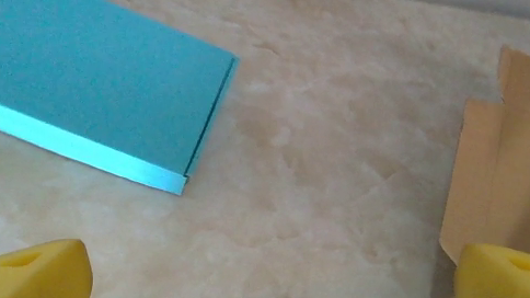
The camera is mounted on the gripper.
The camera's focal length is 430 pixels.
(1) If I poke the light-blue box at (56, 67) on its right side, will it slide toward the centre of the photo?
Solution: no
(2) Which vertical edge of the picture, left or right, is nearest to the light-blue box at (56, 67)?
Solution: left
